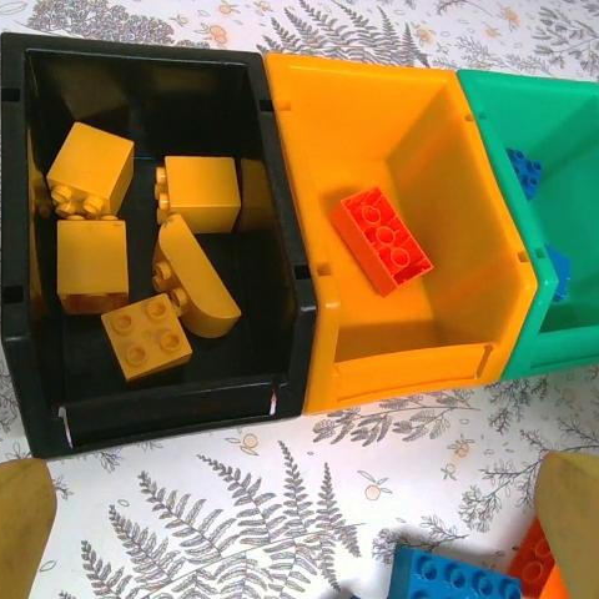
<question>Starting at the middle of the photo, does the path to the black bin seen at (33,374) head away from or towards the right border?</question>
<answer>away from</answer>
<question>Would the part of the black bin seen at (33,374) be in the half of this photo touching the neighbouring image if the neighbour went on the right?</question>
<answer>no</answer>
<question>If this image were projected onto a see-through screen, is the yellow-orange bin seen at (431,362) on the right or left for viewers behind the screen?</question>
<answer>left</answer>
<question>Poking the yellow-orange bin seen at (431,362) so it moves away from the image's vertical centre line: left or right side?</question>
<answer>left</answer>
